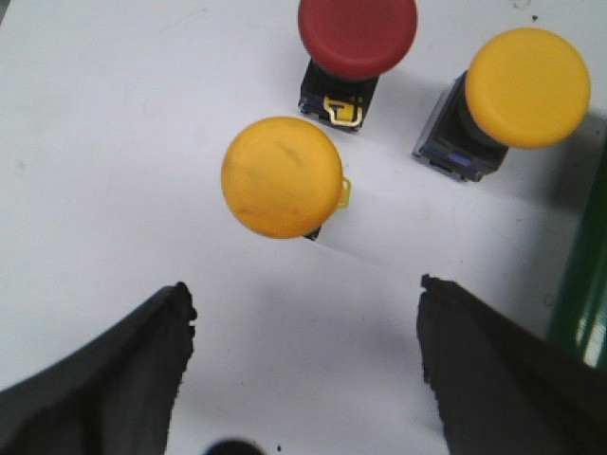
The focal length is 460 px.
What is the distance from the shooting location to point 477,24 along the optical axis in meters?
0.226

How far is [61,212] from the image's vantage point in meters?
0.217

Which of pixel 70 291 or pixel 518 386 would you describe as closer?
pixel 518 386

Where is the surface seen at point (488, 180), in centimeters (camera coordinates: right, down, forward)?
(8.6, -1.2, 21.9)

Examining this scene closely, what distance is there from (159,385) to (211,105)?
0.151 m

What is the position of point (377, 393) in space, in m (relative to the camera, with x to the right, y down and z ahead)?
(0.033, 0.084, 0.210)

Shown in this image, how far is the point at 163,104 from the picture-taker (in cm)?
22.2

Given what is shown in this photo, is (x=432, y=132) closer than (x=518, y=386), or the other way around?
(x=518, y=386)

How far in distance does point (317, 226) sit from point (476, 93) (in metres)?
0.065

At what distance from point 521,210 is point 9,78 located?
0.816ft

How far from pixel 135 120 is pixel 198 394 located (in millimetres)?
130

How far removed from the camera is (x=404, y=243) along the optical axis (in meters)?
0.216

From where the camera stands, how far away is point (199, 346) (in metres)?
0.212

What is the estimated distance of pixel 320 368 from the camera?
0.692 ft

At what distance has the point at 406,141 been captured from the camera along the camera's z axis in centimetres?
22.1

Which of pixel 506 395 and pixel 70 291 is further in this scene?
pixel 70 291

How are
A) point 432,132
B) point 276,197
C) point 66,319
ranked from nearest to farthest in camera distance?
point 276,197, point 432,132, point 66,319

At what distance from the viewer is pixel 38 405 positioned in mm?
64

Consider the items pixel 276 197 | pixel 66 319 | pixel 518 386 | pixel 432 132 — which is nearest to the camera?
pixel 518 386

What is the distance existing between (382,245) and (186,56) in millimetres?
130

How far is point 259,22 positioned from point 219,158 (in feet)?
0.227

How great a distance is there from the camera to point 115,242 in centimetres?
21.6

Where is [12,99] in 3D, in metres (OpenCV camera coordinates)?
(-0.138, -0.051, 0.222)
